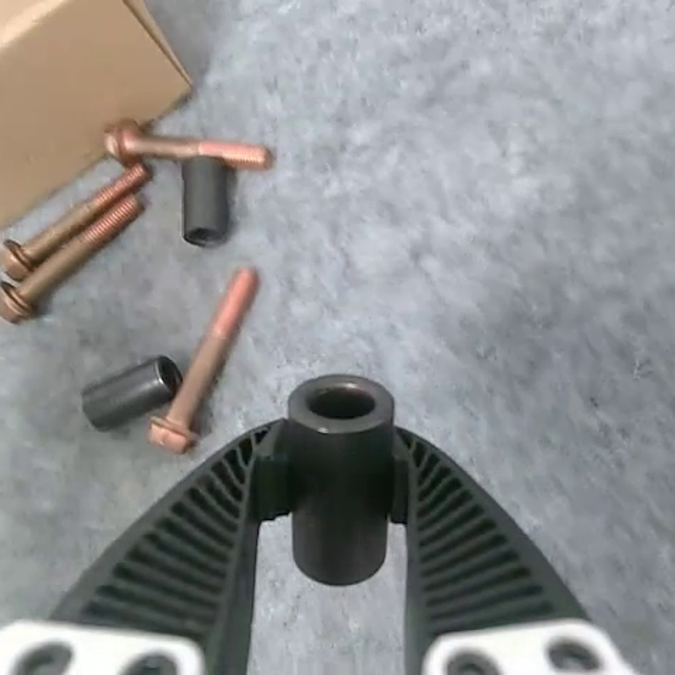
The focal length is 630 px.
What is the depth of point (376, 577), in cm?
21.1
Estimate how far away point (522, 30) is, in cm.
25.3
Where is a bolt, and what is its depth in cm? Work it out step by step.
Pixel: (210, 353)
Edges: (164, 446), (258, 281)
Apparent size = √((258 - 164)² + (446 - 281)²) = 190 px
Actual size ≈ 7.2 cm
Depth = focal length × actual size / apparent size = 630 × 7.2 / 190 = 23.9 cm
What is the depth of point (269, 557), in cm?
22.2
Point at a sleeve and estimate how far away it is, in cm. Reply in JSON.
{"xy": [338, 513], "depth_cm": 12.0}
